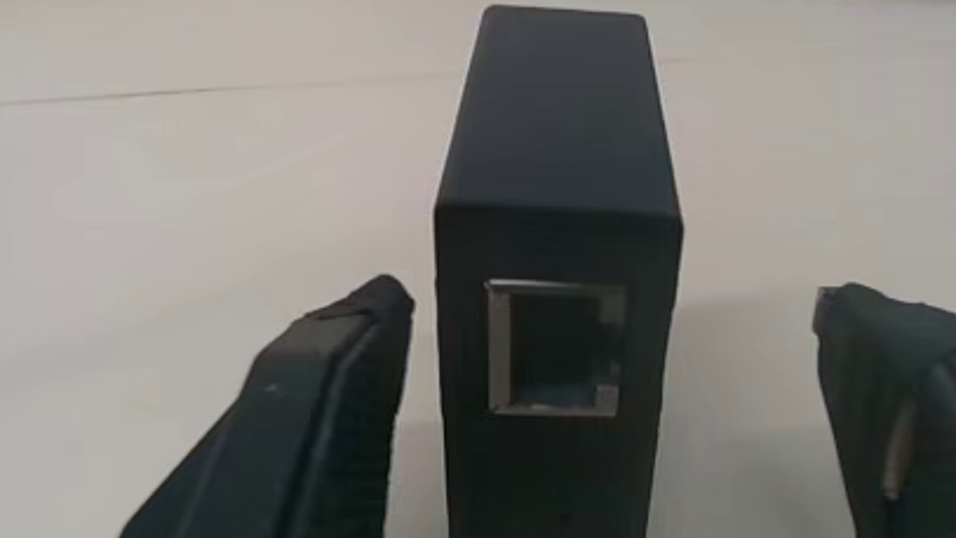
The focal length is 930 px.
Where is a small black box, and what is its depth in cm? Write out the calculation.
Position in the image: (560, 214)
Opposite edges: (439, 329), (667, 335)
Span in pixels = √((667 − 439)² + (335 − 329)²) = 228 px
Actual span ≈ 1.9 cm
Depth = focal length × actual span / span in pixels = 930 × 1.9 / 228 = 7.8 cm
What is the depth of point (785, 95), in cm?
21.5
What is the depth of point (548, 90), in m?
0.097
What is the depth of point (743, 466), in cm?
11.5
